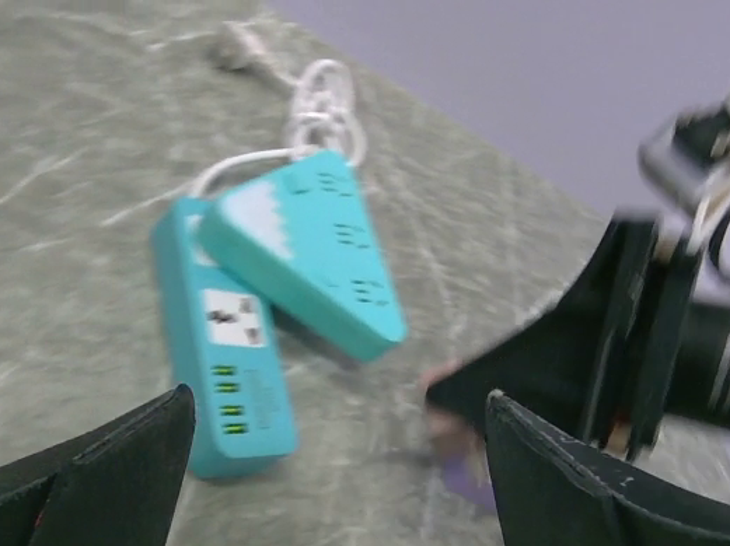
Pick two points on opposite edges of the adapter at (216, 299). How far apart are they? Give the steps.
True size ≈ 15.8 cm
Opposite edges: (199, 199), (246, 474)
Size in the image = √((246 - 199)² + (474 - 199)²) = 279 px
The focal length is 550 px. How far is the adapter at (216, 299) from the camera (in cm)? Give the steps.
Depth = focal length · true size / size in the image = 550 · 15.8 / 279 = 31.1 cm
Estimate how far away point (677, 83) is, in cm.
67.1
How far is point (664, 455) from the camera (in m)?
0.609
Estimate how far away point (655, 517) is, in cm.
6.8
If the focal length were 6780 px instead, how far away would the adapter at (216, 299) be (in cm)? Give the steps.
Depth = focal length · true size / size in the image = 6780 · 15.8 / 279 = 384.0 cm
